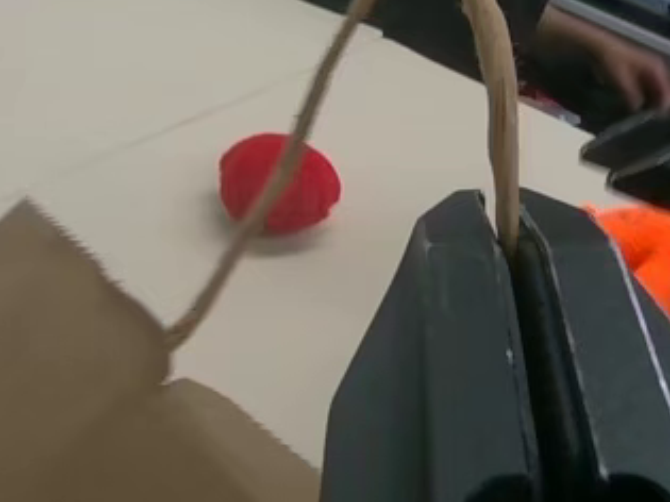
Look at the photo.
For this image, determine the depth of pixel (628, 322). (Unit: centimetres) Approx. 6.8 cm.
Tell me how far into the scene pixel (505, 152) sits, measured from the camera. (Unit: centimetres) Approx. 8.6 cm.
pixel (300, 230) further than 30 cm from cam Yep.
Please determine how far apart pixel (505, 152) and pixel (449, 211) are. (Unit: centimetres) Approx. 1.0 cm.
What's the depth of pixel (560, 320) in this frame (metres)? Approx. 0.068 m.
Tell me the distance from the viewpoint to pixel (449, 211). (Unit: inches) Approx. 3.2 in.
